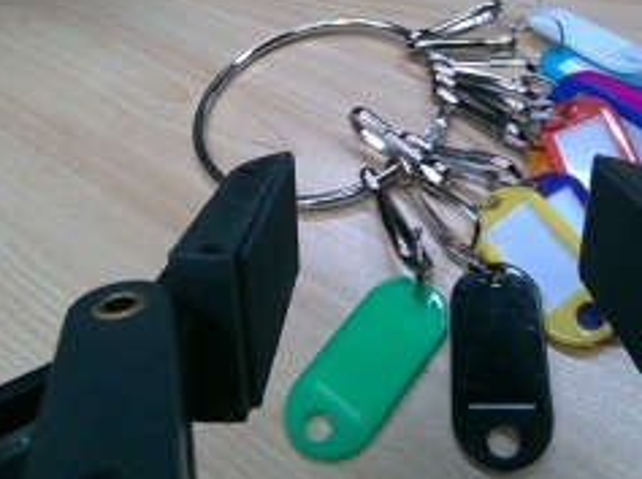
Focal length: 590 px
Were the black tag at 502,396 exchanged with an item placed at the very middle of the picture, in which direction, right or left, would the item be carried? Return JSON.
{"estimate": "right"}
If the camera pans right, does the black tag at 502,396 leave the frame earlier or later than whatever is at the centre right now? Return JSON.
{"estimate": "later"}
